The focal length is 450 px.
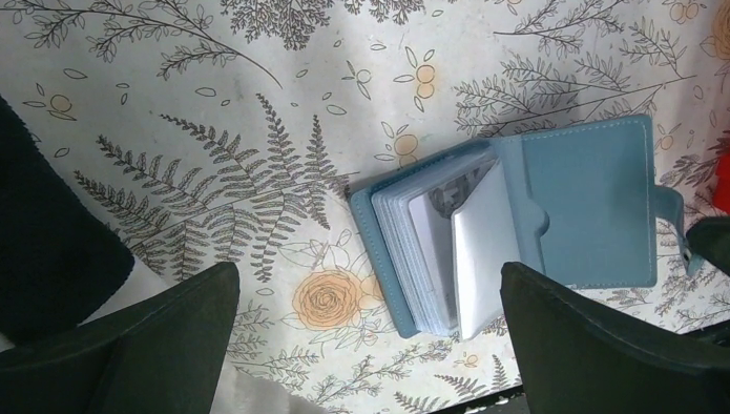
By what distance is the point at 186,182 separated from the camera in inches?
8.53

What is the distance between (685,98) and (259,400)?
290 mm

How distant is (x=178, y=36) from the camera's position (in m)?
0.193

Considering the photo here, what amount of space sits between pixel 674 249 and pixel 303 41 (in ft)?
0.958

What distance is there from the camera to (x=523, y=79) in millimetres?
237

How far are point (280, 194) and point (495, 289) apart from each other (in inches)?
4.92

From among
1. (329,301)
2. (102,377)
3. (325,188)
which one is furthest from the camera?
(329,301)

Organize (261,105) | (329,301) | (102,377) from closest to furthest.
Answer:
(102,377)
(261,105)
(329,301)

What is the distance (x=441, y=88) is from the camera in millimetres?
229

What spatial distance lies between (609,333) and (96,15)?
8.27 inches

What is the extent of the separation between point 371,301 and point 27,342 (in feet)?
0.563

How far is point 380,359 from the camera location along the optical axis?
0.940 ft

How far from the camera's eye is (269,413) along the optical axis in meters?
0.184

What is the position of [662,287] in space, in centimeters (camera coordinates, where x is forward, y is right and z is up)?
(32.5, 22.1, -6.0)

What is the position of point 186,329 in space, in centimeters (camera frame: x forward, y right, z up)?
(10.8, -4.2, -2.9)

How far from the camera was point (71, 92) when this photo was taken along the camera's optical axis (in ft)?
0.629

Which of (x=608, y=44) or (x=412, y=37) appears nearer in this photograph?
(x=412, y=37)

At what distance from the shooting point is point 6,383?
0.185ft

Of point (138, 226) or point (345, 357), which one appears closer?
point (138, 226)

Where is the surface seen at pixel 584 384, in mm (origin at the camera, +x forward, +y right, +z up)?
(90, 45, -36)

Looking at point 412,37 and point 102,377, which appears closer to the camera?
point 102,377

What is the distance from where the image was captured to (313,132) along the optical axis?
222mm

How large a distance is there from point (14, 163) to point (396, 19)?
16.0 cm
